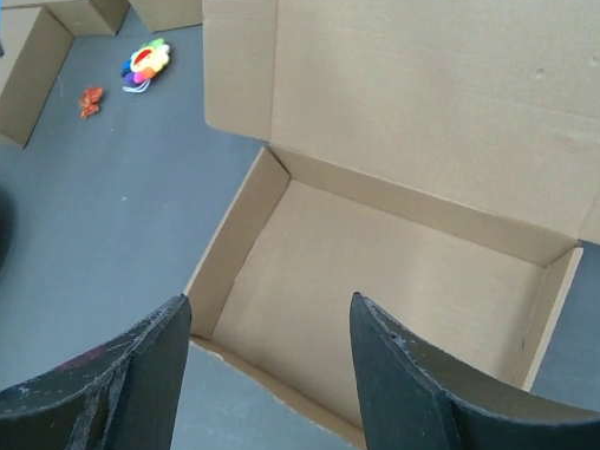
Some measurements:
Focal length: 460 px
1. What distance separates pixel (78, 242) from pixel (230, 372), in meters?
0.255 meters
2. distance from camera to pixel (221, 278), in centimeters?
42.4 centimeters
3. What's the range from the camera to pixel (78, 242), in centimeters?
53.2 centimeters
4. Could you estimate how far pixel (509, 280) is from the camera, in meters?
0.370 meters
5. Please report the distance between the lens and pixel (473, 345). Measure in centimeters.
36.2 centimeters
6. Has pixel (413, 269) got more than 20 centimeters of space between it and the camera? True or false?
true
